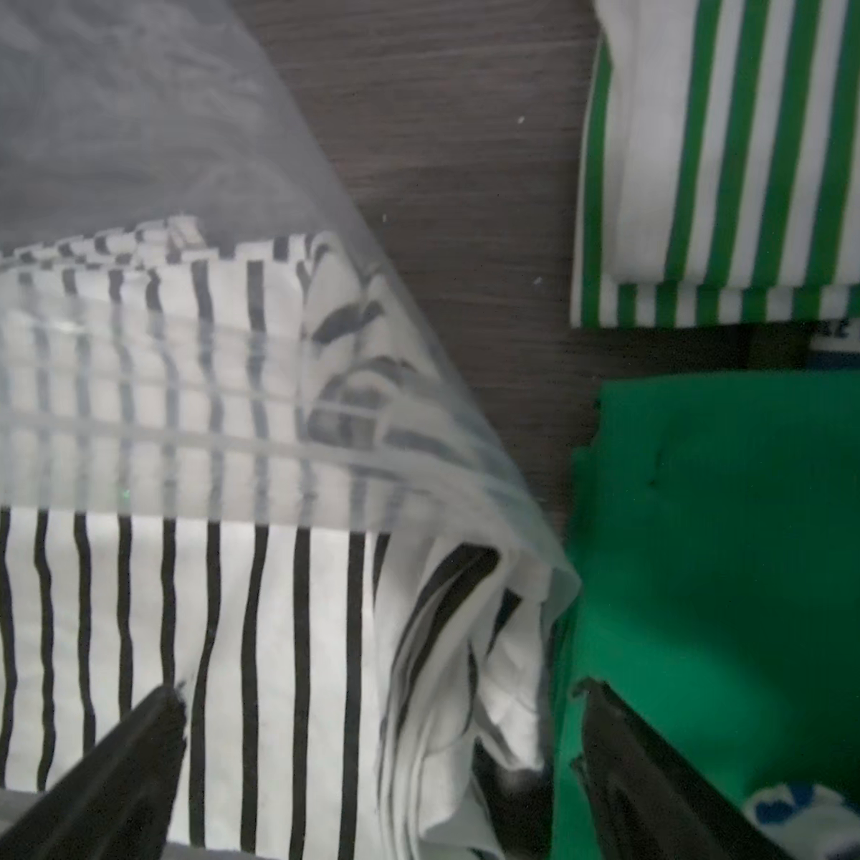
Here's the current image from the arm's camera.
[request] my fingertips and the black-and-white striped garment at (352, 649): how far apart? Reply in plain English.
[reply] Distance is 0.07m.
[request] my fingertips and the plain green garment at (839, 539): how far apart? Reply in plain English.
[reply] Distance is 0.10m.
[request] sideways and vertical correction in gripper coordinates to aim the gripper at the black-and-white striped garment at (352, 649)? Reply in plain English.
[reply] The gripper should go 0.02m to the left and 0.05m down.
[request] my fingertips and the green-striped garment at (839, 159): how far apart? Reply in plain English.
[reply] Distance is 0.14m.
